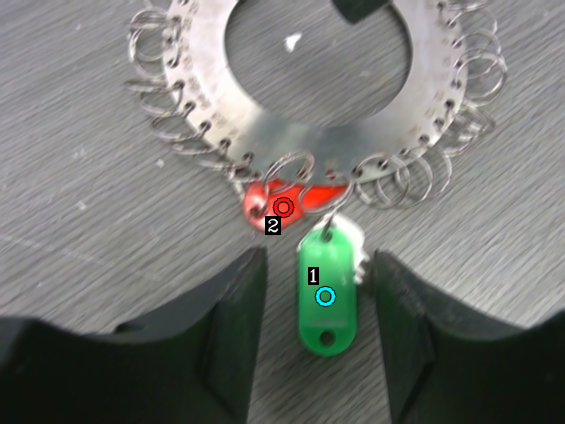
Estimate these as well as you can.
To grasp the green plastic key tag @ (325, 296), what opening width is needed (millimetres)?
about 22 mm
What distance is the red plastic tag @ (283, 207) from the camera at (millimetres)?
about 155 mm
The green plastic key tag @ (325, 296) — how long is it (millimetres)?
about 47 mm
